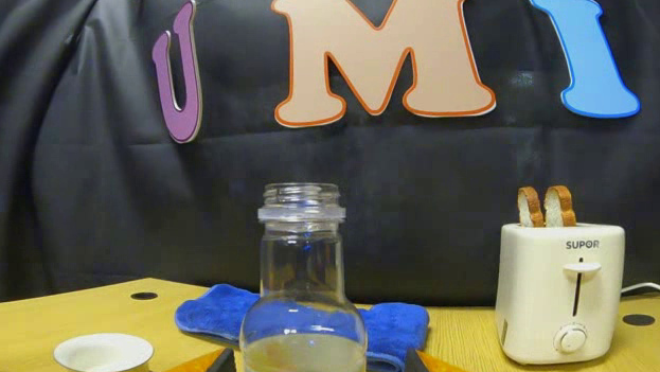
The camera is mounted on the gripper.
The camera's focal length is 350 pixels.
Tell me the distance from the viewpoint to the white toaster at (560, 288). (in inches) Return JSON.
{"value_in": 11.0}
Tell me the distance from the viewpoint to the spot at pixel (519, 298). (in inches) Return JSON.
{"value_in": 12.4}
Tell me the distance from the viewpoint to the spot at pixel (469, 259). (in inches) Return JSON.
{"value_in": 21.3}
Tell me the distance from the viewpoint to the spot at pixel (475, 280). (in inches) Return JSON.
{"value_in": 21.3}
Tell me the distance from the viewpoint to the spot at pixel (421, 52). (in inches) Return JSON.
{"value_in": 22.0}
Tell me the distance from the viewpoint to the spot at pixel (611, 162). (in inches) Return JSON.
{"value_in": 17.8}
